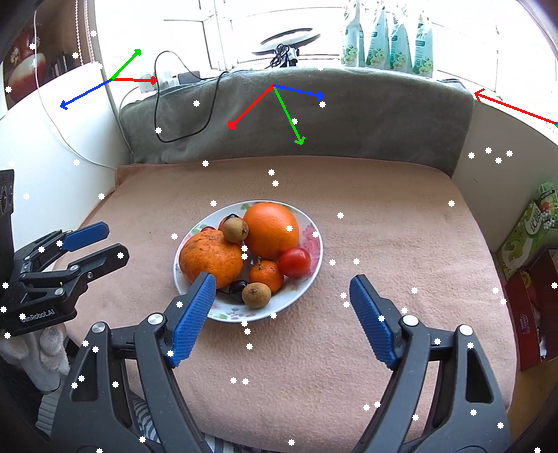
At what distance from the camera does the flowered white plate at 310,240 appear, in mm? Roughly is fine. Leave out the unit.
249
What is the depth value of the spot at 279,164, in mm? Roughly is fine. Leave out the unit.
418
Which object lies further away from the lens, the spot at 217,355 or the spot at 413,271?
spot at 413,271
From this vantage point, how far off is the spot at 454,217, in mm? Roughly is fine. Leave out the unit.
267
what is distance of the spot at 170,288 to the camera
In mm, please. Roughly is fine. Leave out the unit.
245
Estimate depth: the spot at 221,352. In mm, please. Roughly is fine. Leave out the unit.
183
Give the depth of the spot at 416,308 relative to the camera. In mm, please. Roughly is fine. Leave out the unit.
186
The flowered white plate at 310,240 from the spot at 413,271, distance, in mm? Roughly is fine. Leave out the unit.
134
